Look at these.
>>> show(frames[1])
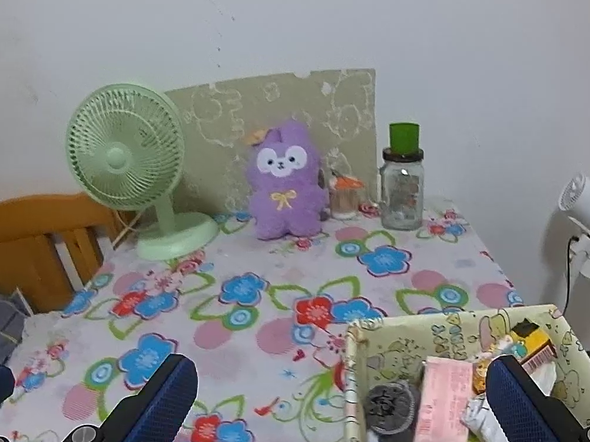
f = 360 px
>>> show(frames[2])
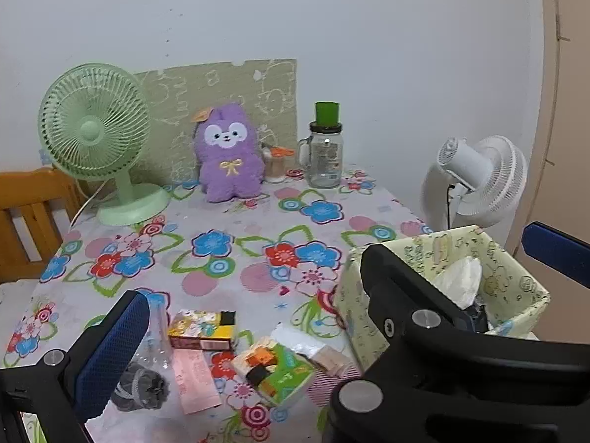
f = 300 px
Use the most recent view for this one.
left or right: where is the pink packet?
left
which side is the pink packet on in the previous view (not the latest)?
right
